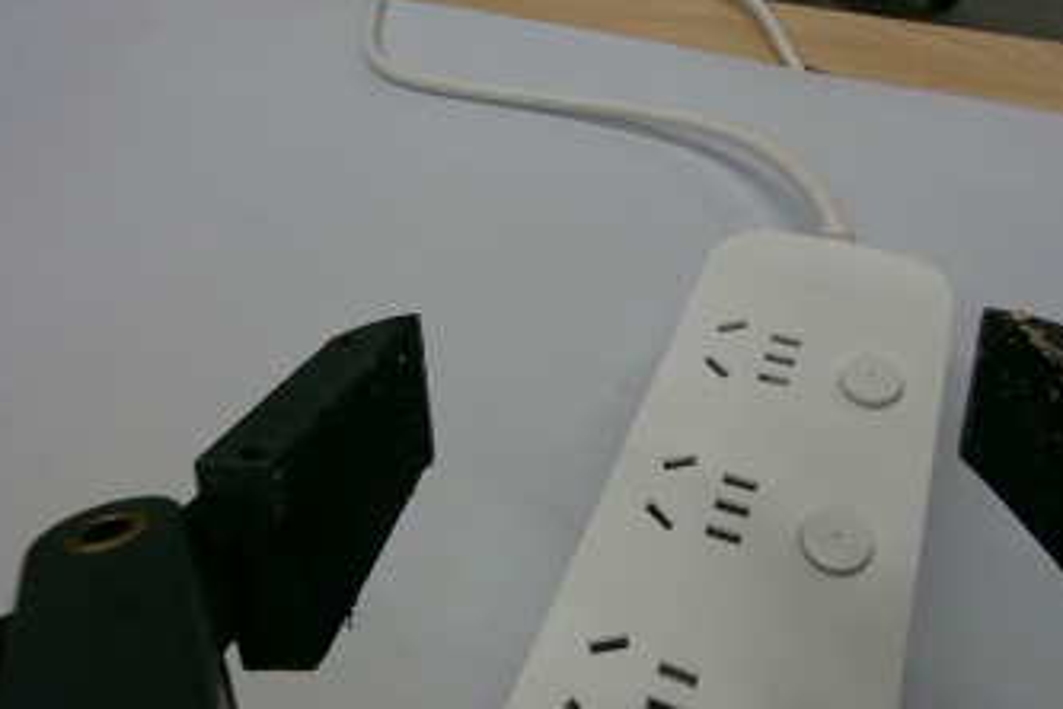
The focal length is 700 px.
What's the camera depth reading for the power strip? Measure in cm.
about 13.8 cm
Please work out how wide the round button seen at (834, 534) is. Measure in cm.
about 1.4 cm
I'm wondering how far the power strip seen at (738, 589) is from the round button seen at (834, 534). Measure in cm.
about 2.3 cm
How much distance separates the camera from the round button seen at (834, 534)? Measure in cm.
about 14.2 cm
